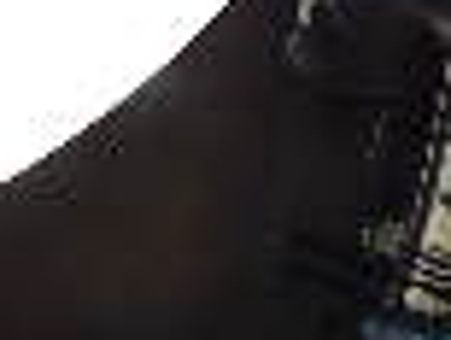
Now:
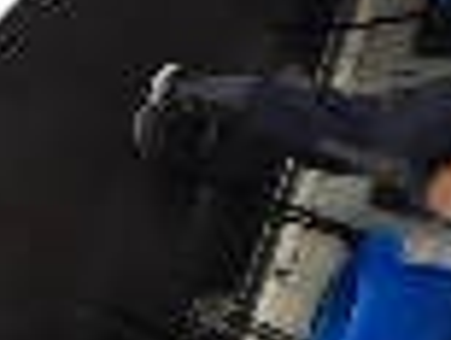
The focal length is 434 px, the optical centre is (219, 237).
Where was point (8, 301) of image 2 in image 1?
[204, 237]
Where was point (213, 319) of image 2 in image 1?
[386, 246]
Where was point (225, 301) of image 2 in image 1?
[396, 229]
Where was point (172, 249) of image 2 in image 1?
[345, 177]
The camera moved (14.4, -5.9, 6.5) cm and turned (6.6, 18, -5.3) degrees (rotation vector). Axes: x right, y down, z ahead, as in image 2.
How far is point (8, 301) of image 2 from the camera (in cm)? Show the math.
In image 1: (204, 237)
Lens distortion: too large to triangulate
Depth ≈ 113.8 cm
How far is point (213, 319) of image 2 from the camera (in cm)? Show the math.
In image 1: (386, 246)
Lens distortion: too large to triangulate
Depth ≈ 199.1 cm
